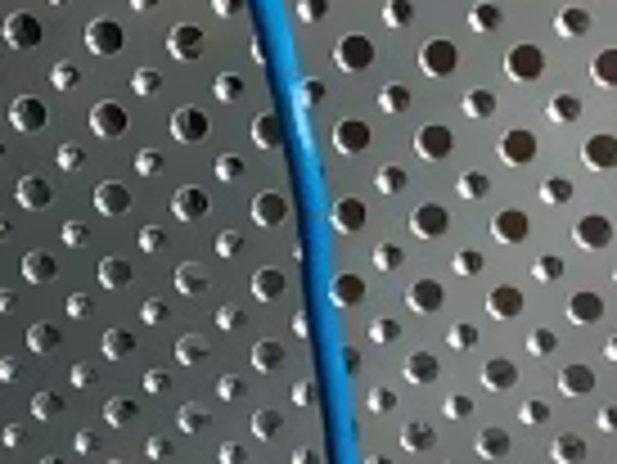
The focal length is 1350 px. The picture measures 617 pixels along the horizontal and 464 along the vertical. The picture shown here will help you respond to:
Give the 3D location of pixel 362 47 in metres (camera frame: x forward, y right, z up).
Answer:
(0.329, 0.013, 0.044)

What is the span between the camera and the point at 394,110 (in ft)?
1.082

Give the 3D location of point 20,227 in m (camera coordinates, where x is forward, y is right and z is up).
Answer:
(0.353, -0.074, 0.001)

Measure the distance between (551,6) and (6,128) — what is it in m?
0.136

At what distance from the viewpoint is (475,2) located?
0.318 meters

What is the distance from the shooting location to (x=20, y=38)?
0.340 meters

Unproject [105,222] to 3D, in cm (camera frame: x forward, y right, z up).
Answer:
(34.9, -5.1, 0.2)

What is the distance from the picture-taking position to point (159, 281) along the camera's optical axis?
352 millimetres

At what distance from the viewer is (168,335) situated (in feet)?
1.170

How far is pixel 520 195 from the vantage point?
33.1 cm

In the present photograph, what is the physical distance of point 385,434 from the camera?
0.356 metres

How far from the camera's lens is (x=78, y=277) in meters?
0.355

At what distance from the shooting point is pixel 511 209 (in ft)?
1.090
